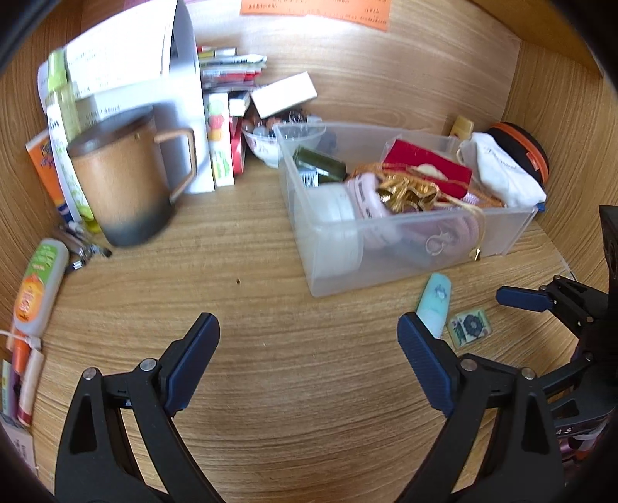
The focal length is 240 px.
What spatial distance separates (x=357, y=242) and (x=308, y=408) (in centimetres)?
10.1

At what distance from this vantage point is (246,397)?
0.383ft

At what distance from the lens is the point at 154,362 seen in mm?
66

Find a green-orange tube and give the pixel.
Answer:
(37, 286)

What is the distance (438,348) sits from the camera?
7.6cm

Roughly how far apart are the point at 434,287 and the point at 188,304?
0.188m

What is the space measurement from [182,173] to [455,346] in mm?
289

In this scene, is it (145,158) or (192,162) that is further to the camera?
(192,162)

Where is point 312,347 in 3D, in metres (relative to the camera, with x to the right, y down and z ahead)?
(0.002, 0.062, 0.143)

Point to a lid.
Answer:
(111, 127)

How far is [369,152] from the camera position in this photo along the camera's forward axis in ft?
0.843

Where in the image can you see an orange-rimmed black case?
(522,151)

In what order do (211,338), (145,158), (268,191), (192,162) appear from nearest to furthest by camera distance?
1. (211,338)
2. (145,158)
3. (192,162)
4. (268,191)

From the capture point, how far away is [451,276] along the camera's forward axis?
0.192 metres

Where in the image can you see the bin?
[305,232]

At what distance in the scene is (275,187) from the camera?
10.26 inches

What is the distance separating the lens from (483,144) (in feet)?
0.528

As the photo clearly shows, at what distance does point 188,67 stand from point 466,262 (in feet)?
1.057

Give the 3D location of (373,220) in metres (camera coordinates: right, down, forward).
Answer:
(0.033, -0.015, 0.120)

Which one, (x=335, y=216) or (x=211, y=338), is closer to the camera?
(x=211, y=338)

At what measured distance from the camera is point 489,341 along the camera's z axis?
0.482 ft
